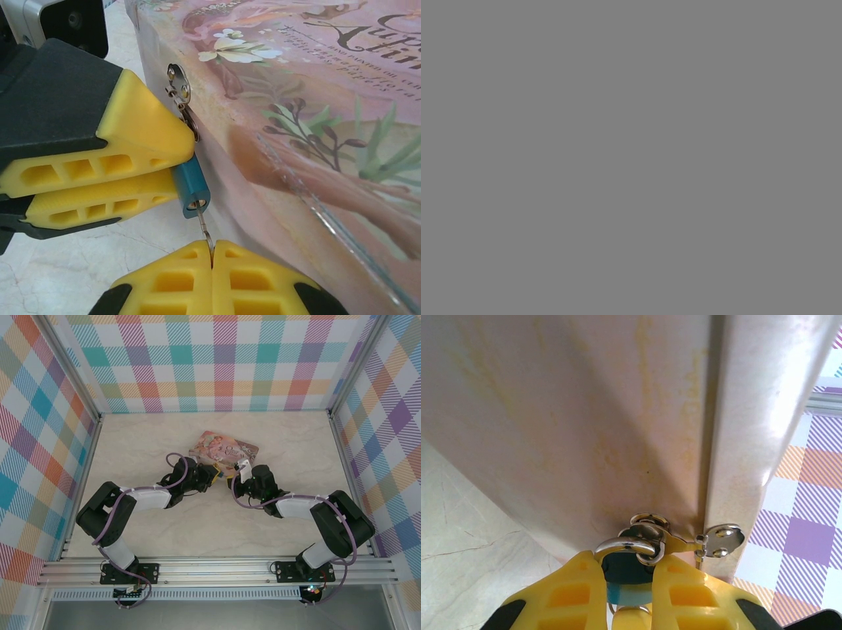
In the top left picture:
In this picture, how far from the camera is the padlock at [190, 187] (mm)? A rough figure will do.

98 mm.

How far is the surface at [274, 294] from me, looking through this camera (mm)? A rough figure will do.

59 mm.

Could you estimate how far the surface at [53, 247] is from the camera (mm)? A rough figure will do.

231 mm.

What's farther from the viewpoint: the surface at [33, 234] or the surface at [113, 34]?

The surface at [113, 34].

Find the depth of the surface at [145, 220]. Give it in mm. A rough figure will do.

219 mm.

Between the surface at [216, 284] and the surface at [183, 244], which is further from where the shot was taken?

The surface at [183, 244].

